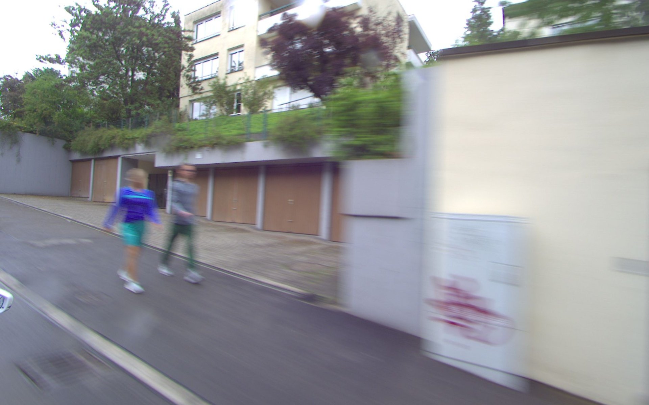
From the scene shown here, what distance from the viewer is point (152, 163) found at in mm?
18817

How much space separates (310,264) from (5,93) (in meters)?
27.6

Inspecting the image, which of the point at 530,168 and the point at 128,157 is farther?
the point at 128,157

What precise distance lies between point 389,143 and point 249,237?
7394mm

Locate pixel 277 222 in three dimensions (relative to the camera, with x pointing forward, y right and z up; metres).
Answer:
(12.46, -1.82, -0.41)

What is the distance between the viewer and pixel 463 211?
12.1 ft

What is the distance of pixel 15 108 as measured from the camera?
74.4ft

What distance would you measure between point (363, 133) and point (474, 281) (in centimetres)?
224

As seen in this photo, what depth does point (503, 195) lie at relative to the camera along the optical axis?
3.52m

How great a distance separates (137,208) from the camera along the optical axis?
4804mm

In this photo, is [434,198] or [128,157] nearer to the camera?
[434,198]

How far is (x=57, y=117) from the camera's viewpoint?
60.4 feet

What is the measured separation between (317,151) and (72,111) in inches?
778

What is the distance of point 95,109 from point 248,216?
1628cm

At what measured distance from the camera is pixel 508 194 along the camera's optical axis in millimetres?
3497

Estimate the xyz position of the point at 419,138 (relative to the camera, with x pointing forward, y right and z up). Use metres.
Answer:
(3.94, 1.11, 0.83)

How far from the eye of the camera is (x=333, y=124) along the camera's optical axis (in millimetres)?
4534

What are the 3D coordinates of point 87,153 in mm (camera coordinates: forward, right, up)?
(18744, -13416, 3149)

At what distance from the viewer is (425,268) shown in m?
3.88

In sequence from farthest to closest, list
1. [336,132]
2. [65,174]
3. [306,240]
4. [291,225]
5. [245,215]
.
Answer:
[65,174]
[245,215]
[291,225]
[306,240]
[336,132]

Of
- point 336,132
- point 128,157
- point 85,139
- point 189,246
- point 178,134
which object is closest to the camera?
point 336,132

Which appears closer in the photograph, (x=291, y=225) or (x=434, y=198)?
(x=434, y=198)

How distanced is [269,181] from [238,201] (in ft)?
5.74
